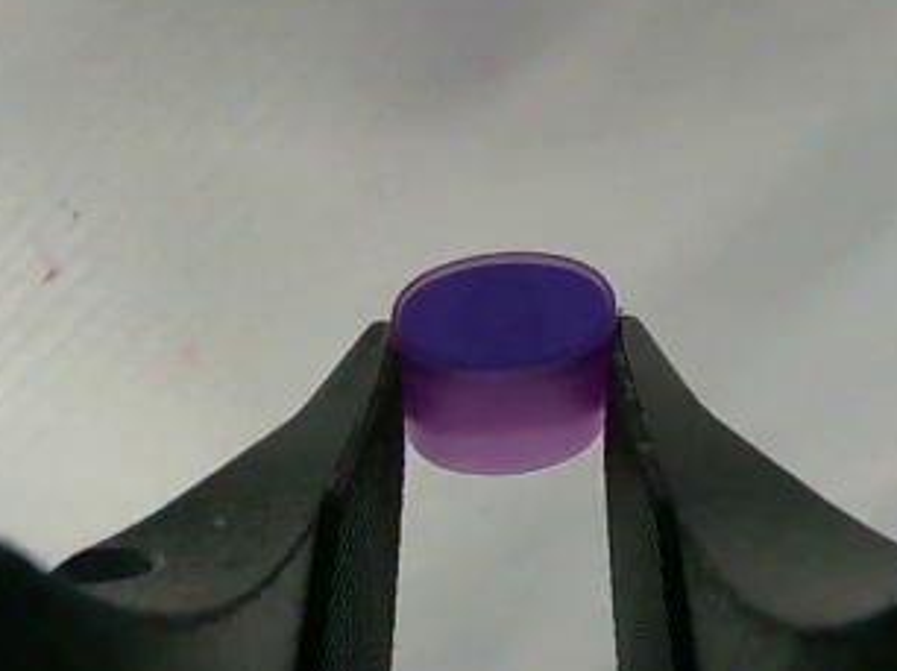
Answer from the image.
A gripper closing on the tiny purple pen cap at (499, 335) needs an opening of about 1in.
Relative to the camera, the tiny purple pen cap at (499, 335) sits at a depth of 5in.
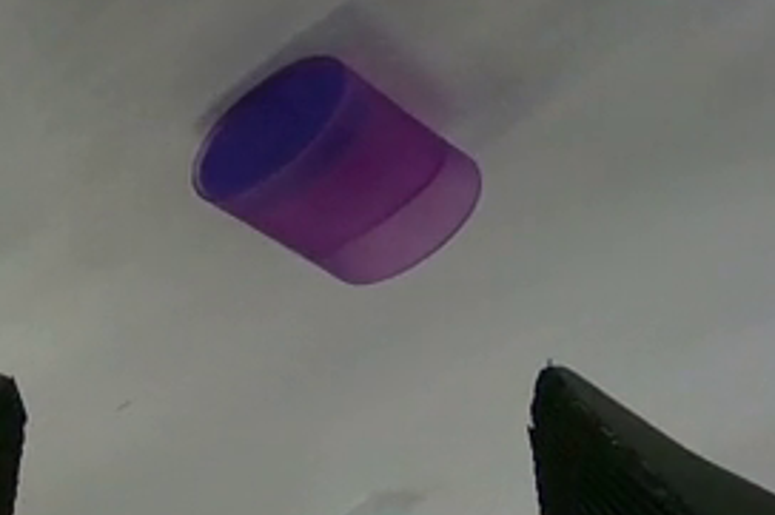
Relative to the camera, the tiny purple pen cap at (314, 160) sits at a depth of 5in.
